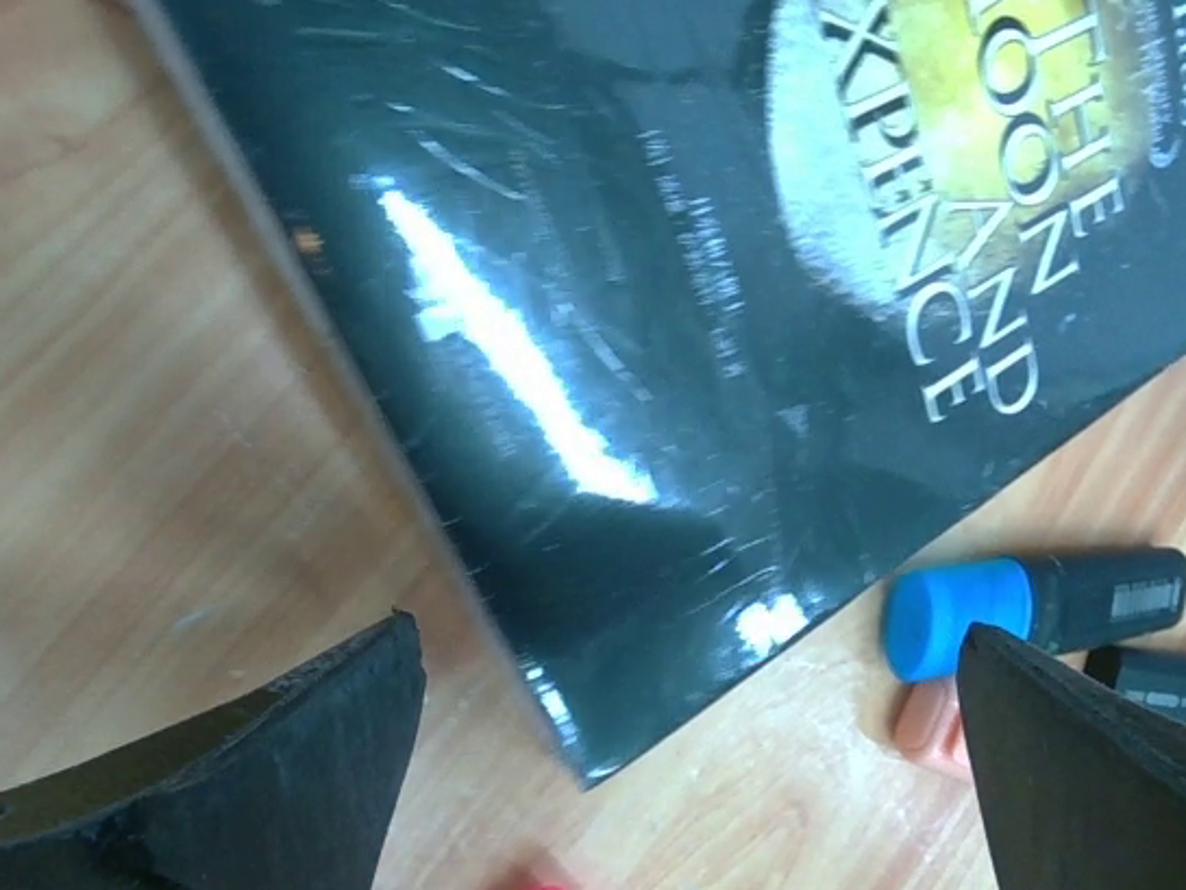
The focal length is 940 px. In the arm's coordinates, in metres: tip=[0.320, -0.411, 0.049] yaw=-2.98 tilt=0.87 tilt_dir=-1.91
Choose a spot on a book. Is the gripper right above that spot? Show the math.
Book: at (673, 281)
Going straight down, the gripper lands at: (644, 619)
Error right in the picture ≈ 0.003 m
Error up in the picture ≈ 0.056 m
Picture right, in the arm's axes = (cos(yaw), sin(yaw)) = (cos(-2.98), sin(-2.98)) = (-0.987, -0.161)
Picture up, in the arm's axes = (-sin(yaw), cos(yaw)) = (0.161, -0.987)
Move = error right × picture right + error up × picture up = 0.003 × (-0.987, -0.161) + 0.056 × (0.161, -0.987) = (0.006, -0.056) m
Target = tip + move = (0.320, -0.411) + (0.006, -0.056) = (0.326, -0.467) m
Length of the move = √(0.006² + (-0.056)²) = 0.056 m
Lined up (within 0.02 m)? 0.056 ≥ 0.02, so no
